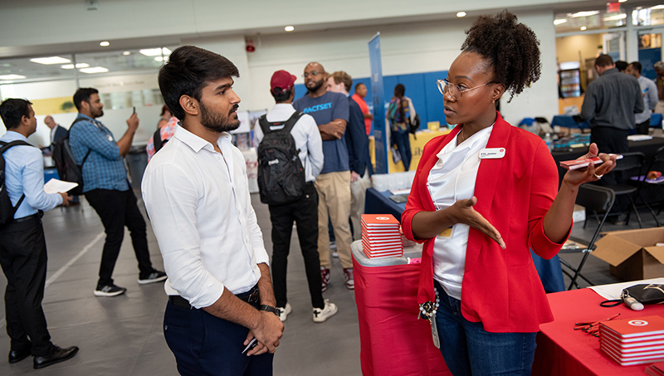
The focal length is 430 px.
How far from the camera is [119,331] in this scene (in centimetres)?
326

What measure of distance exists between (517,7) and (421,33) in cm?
223

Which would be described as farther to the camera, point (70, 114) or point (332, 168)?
point (70, 114)

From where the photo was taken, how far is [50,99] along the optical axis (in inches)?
401

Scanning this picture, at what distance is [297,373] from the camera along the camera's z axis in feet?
8.18

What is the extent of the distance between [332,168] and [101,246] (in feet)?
12.8

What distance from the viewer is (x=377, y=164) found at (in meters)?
5.80

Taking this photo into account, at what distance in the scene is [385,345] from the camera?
1.92 meters

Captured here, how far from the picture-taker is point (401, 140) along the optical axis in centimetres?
732

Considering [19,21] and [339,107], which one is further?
[19,21]

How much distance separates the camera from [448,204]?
4.26 ft

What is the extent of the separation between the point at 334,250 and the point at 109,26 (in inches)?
291

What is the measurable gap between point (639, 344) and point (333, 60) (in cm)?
1010

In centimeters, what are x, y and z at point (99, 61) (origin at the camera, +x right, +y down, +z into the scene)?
(-555, -300, 1022)

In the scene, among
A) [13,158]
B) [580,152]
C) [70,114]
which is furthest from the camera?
[70,114]

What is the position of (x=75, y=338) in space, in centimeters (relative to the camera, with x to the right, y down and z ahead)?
(-191, 112, 319)

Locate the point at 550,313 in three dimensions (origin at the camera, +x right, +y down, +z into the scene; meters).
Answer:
(0.63, 0.36, 1.23)

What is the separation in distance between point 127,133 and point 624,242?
415 cm

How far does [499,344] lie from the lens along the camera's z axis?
3.96ft

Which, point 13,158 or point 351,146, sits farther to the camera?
point 351,146

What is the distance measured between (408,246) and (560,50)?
1143cm

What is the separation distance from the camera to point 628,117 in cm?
496

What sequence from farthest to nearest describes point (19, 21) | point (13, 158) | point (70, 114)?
point (70, 114) > point (19, 21) > point (13, 158)
